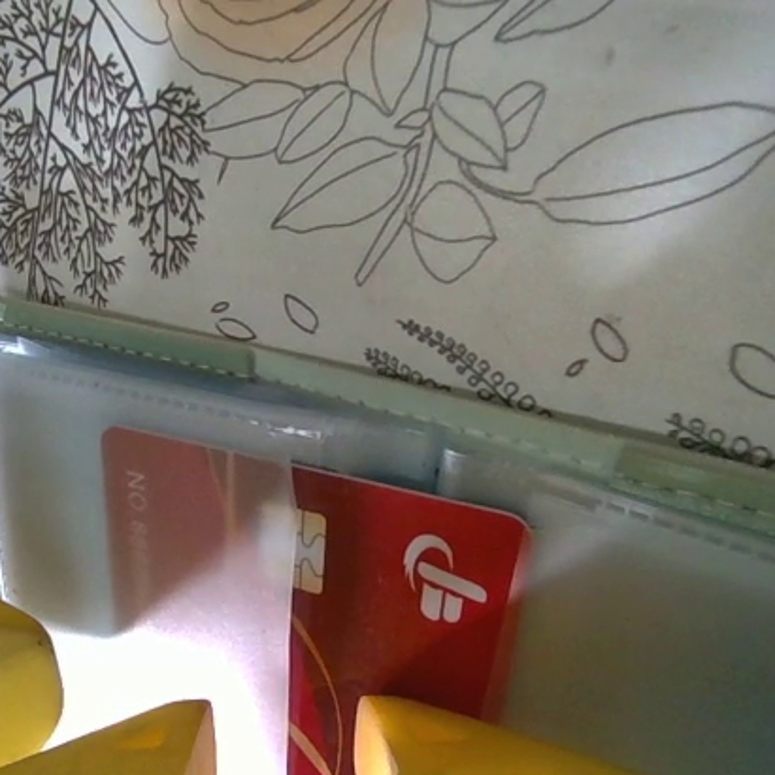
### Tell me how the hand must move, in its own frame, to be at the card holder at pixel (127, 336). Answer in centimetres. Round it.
2 to the left, 4 up, 3 forward

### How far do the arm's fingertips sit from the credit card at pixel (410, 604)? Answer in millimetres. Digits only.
23

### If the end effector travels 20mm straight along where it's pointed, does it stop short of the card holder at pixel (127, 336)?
Yes

